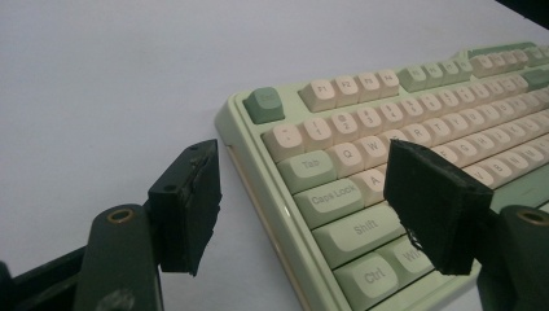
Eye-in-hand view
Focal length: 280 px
Query: Distance of pixel (233, 38) from the lens?
Result: 10.5 in.
Query: Looking at this photo, what's the depth of pixel (143, 112)?
Result: 7.4 in.
Query: Give me the depth of pixel (298, 268).
Result: 4.9 in.
Query: What's the depth to pixel (531, 68)?
Result: 10.6 in.
Query: Can you tell me whether pixel (496, 237) or pixel (381, 214) is closer to the camera?
Result: Pixel (496, 237).
